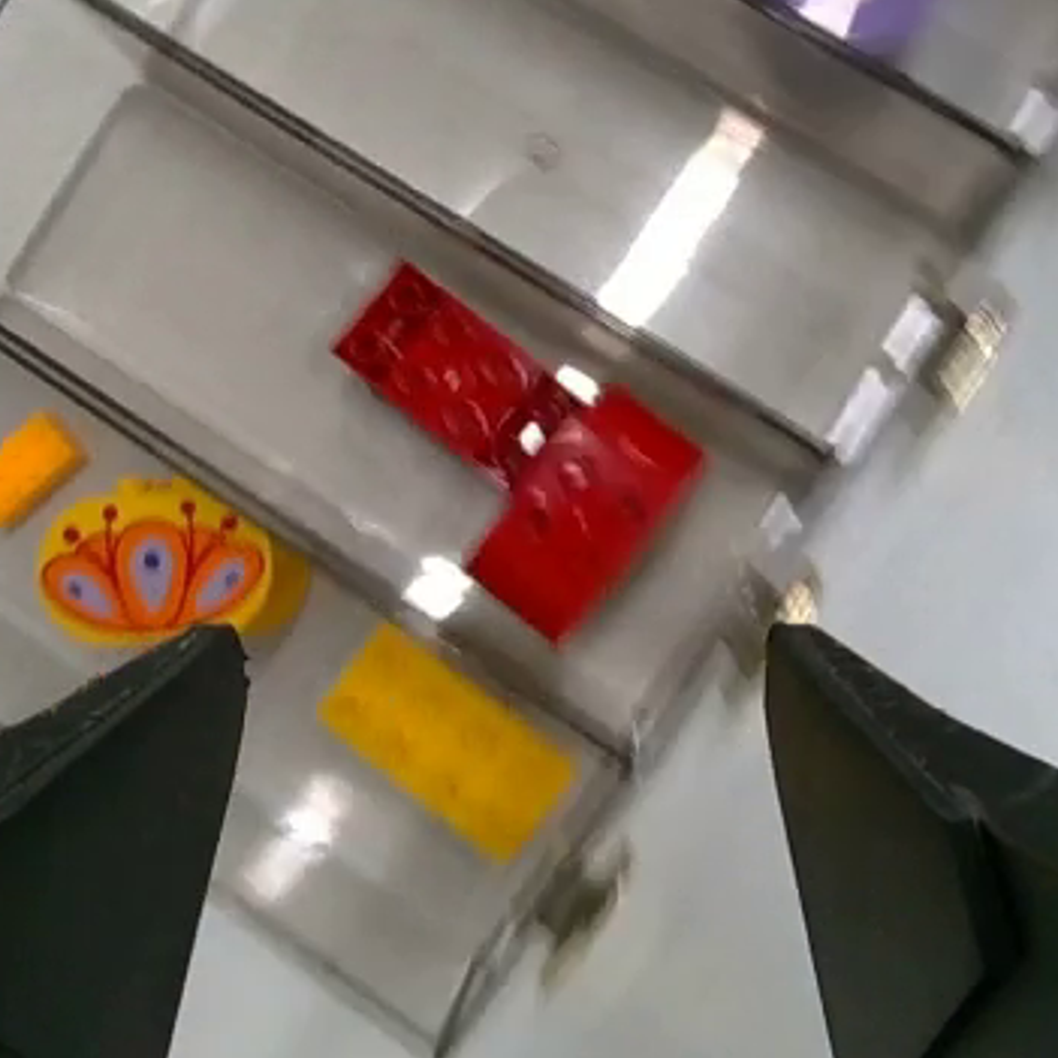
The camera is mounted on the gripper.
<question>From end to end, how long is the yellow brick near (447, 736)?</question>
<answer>2.5 in</answer>
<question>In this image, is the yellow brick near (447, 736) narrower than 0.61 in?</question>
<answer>No</answer>
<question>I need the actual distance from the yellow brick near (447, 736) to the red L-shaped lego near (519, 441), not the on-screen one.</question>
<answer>3.1 in</answer>
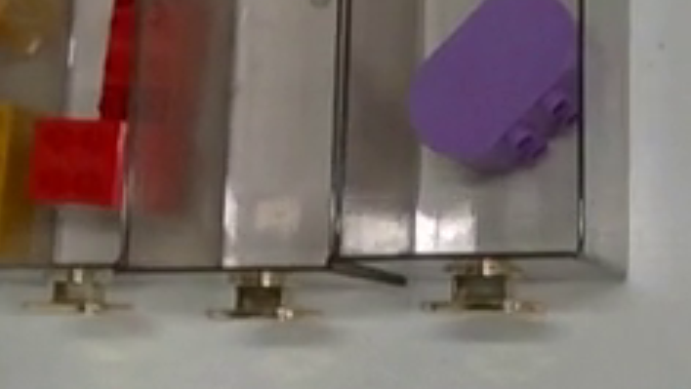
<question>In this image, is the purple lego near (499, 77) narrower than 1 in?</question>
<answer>No</answer>
